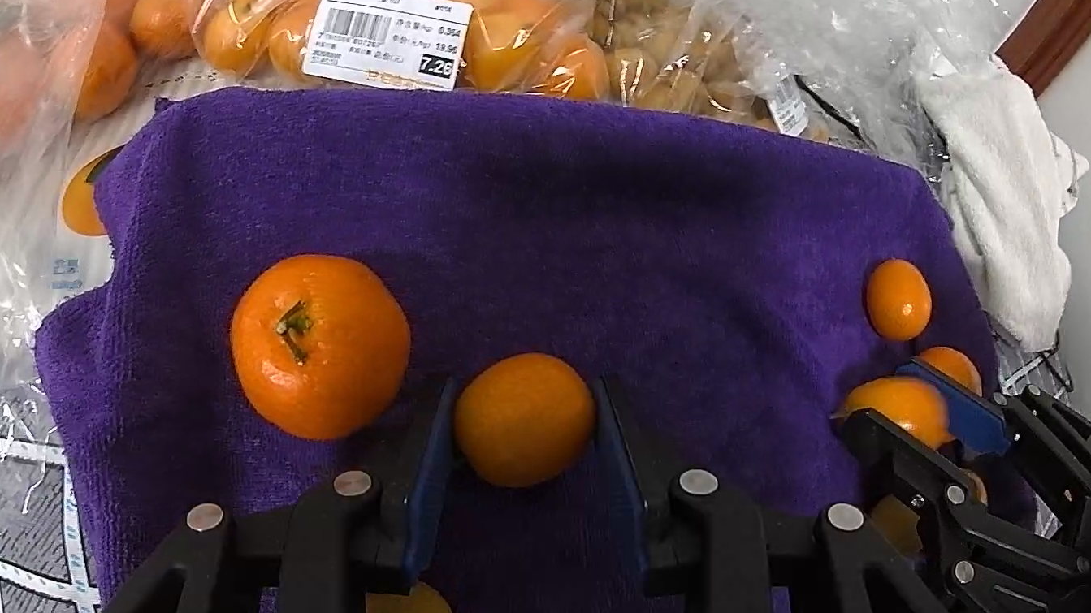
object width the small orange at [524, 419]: 1.3 in.
